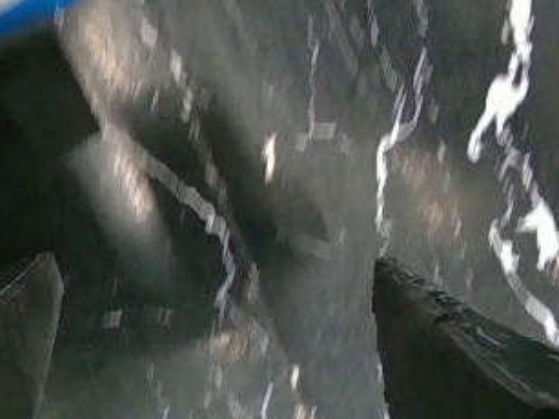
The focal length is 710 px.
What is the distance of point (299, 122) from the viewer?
0.16 metres

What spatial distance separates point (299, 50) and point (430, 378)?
0.08m

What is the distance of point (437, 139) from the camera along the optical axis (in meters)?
0.18

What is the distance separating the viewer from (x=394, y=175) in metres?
0.18

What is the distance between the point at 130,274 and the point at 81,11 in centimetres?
5.8

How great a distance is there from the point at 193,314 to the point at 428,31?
87 millimetres

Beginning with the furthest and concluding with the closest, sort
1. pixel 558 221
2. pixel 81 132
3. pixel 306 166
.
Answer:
pixel 558 221 → pixel 306 166 → pixel 81 132

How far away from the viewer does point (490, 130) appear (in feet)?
0.60

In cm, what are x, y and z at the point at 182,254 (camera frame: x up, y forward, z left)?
(-1.0, 16.0, 2.2)

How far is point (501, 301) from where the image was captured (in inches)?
7.73

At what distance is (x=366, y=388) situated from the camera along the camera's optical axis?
186mm

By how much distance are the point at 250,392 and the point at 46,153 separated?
76 millimetres

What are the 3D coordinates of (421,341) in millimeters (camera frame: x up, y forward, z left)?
(-21, 117, -23)

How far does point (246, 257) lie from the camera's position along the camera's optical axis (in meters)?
0.17

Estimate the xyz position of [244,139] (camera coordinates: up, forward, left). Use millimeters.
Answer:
(16, 160, 8)

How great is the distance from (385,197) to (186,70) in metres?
0.06

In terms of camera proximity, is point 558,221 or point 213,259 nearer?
point 213,259

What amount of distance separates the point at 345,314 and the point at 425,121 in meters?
0.05

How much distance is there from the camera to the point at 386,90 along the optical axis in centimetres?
17.0

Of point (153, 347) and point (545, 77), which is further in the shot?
point (545, 77)

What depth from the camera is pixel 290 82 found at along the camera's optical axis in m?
0.16

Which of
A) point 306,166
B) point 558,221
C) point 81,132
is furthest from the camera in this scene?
point 558,221

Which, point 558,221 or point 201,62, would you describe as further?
point 558,221
